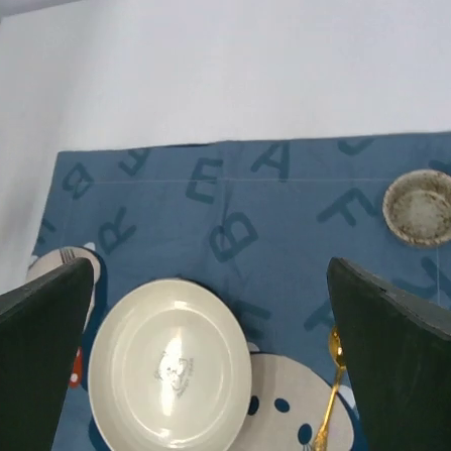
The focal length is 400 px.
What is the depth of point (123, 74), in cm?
62.8
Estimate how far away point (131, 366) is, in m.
0.46
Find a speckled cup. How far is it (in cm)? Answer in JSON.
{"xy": [426, 204], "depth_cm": 39.3}
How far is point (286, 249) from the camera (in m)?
0.44
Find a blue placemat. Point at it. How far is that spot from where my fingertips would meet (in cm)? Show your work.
Where the fingertips would meet: pixel (208, 265), depth: about 14.9 cm
Blue placemat: pixel (246, 219), depth: about 46.7 cm
Forward = object depth - fingertip depth = 46.7 - 14.9 = 31.8 cm
Right of the fingertips: about 3.7 cm
Down from the fingertips: about -1.2 cm
Distance = sqrt(forward^2 + right^2 + down^2) = sqrt(31.8^2 + 3.7^2 + (-1.2)^2) = 32.0 cm
